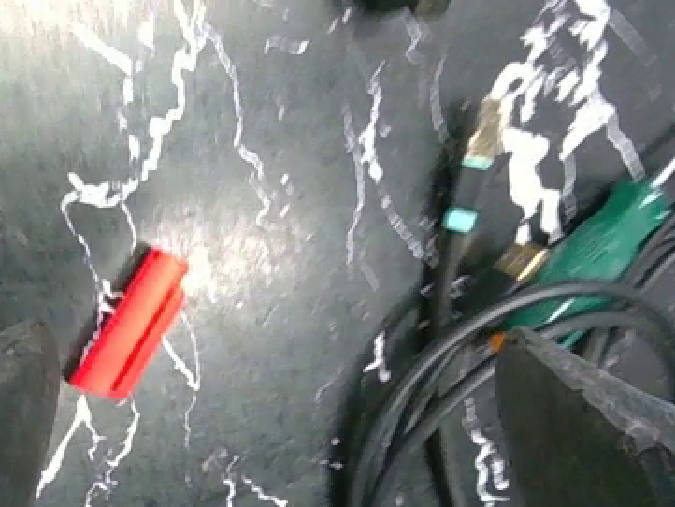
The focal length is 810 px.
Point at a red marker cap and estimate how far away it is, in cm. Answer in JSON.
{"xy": [122, 350], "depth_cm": 21.0}
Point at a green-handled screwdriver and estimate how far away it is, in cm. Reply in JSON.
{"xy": [595, 253], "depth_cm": 27.3}
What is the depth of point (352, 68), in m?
0.239
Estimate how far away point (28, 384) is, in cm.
13.3
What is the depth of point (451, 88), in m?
0.258
